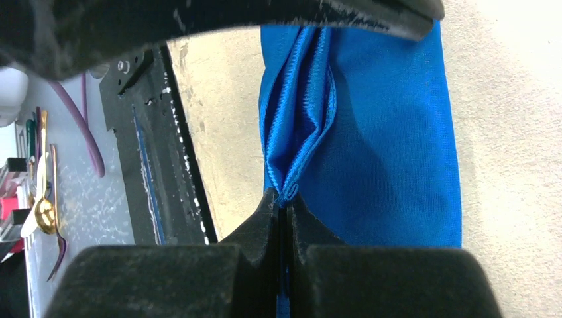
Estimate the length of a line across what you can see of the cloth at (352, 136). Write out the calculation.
Physical span ≈ 8.8 cm
Edges: (261, 138), (453, 135)
Span in pixels = √((453 − 261)² + (138 − 135)²) = 192 px
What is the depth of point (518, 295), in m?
0.111
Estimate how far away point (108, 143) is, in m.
0.334
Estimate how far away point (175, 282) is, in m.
0.031
